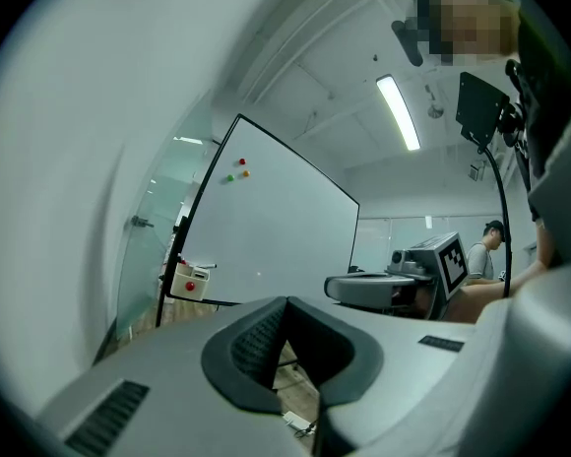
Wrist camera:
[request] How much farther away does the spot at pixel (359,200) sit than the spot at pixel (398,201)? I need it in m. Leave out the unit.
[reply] 0.68
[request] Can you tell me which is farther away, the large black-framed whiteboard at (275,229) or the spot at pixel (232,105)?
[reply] spot at pixel (232,105)
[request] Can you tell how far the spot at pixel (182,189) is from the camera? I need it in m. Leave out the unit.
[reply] 1.51
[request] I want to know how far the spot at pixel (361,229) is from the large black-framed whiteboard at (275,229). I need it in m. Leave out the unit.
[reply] 3.14
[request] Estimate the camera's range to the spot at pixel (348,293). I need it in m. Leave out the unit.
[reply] 0.15
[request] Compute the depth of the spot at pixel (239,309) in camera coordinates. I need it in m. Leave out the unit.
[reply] 0.09
